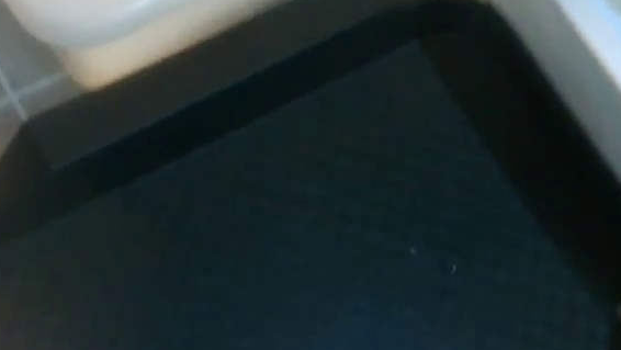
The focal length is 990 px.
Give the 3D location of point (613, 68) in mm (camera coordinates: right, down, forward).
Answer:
(124, -44, 406)

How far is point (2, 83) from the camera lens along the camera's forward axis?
17.72 inches

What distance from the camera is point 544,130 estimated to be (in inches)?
19.06

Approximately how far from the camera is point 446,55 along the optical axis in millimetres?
489

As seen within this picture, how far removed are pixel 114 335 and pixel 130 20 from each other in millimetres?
157

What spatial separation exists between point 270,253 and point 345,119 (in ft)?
0.246

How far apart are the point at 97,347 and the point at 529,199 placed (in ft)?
0.685

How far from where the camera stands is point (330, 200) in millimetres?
456

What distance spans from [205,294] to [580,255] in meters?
0.178

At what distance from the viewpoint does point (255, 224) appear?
17.59 inches

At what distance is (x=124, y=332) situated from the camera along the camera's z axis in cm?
42.3

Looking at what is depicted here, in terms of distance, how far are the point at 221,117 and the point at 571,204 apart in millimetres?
172

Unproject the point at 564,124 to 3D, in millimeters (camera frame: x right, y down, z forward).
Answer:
(123, -24, 479)

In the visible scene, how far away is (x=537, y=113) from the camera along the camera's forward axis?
48.5 centimetres

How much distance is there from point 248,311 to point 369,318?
0.054 m

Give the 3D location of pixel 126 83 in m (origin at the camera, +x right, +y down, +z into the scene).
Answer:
(-0.080, -0.040, 0.434)

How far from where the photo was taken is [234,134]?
0.459 m

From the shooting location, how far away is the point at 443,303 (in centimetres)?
45.1
